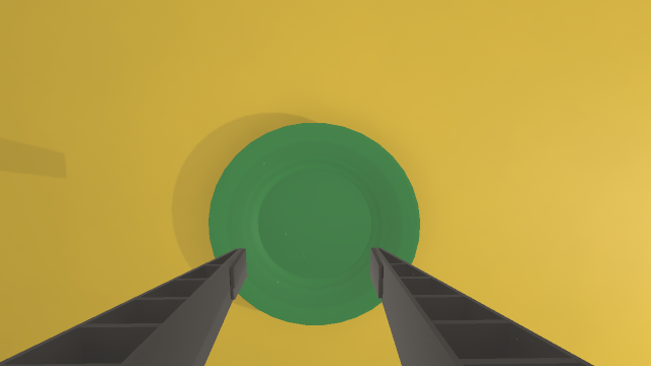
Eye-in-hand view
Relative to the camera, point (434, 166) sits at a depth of 9.5 inches.
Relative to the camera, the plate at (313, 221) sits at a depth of 9.6 inches.
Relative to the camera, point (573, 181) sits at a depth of 9.6 inches.
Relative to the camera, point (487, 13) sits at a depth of 8.7 inches.
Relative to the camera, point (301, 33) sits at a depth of 8.8 inches.
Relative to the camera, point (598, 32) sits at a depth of 8.8 inches.
